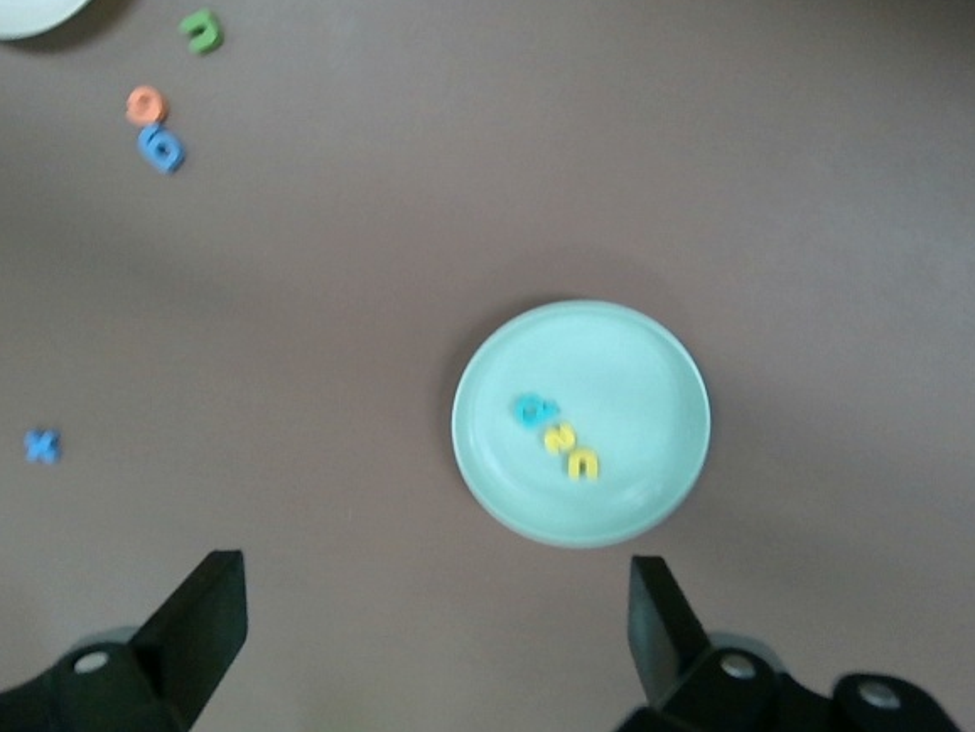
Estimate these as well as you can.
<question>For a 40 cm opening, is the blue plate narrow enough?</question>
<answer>Yes.</answer>
